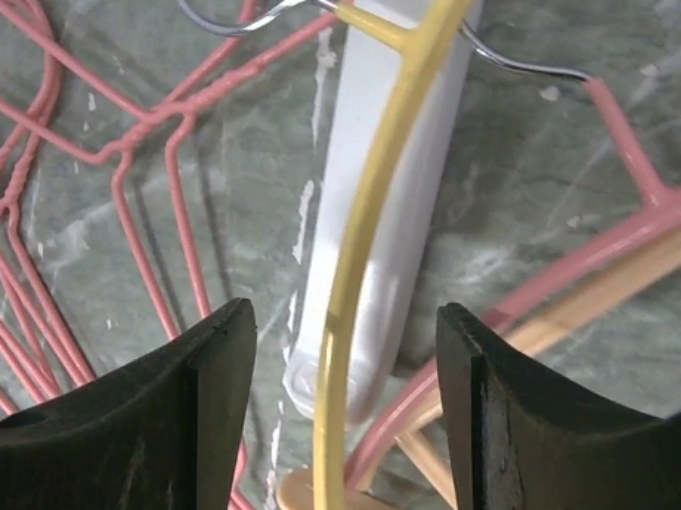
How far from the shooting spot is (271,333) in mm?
222

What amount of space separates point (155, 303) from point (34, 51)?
113 mm

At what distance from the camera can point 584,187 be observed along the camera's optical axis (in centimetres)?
15.4

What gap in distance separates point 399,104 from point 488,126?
4.5 cm

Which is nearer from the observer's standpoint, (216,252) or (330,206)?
(330,206)

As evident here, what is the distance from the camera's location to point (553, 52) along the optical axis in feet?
0.483

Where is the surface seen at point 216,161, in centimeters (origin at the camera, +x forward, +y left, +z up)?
(21.0, 4.4, 3.3)

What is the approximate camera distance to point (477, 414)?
99mm

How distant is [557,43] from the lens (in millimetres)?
146

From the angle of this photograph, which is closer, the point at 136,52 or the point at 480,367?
the point at 480,367

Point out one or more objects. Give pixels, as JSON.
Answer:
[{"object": "yellow hanger", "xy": [378, 188]}]

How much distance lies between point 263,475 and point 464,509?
15.4cm

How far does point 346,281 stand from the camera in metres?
0.144

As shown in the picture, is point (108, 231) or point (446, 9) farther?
point (108, 231)

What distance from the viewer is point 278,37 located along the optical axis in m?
0.183

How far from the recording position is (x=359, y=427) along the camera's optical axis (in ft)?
0.660

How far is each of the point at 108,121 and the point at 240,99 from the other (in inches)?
2.54

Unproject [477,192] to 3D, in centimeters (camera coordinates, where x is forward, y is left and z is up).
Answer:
(16.8, -4.0, 1.8)
